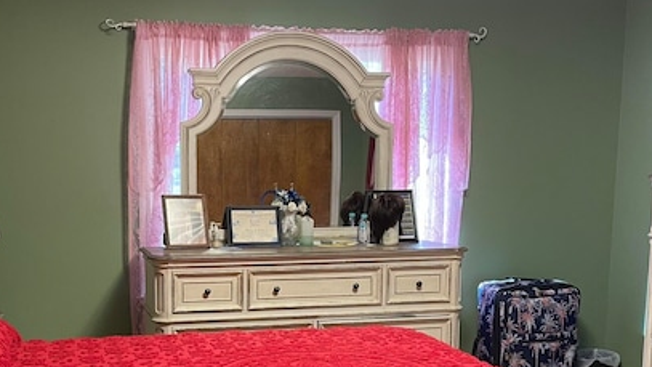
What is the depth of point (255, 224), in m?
3.787
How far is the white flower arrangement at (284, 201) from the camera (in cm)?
384.0
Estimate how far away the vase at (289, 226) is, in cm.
383.8
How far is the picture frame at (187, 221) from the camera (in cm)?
368.9
